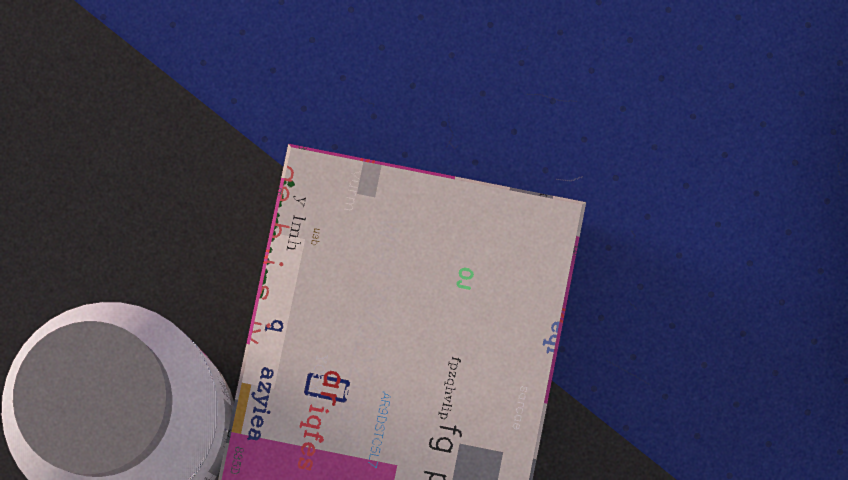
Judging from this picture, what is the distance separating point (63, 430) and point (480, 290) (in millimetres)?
113

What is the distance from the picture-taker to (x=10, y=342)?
1.983 feet

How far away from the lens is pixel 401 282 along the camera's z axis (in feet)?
1.90

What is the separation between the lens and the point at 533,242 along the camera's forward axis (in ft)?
1.90

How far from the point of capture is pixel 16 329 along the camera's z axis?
605 mm

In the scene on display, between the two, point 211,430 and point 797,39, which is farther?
point 797,39

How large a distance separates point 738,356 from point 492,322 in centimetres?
6.5

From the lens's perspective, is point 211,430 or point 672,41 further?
point 672,41

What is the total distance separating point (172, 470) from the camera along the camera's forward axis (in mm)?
528

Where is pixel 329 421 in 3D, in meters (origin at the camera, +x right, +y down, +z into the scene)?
(-0.021, 0.040, 0.574)

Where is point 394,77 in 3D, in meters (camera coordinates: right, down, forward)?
(-0.007, -0.038, 0.614)

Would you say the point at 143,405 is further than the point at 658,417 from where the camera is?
No

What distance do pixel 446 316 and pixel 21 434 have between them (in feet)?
0.34

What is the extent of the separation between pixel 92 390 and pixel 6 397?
0.112 feet

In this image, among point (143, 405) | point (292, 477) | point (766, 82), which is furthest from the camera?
point (766, 82)

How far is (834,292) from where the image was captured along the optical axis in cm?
60.7

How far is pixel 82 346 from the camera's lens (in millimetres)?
508

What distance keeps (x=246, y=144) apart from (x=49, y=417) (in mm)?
123

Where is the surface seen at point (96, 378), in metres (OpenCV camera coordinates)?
(-0.064, 0.027, 0.507)

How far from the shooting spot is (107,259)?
60.7cm

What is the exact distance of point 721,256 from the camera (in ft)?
1.99

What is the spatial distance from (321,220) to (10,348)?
0.272 feet

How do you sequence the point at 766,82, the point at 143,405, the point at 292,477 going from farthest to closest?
1. the point at 766,82
2. the point at 292,477
3. the point at 143,405
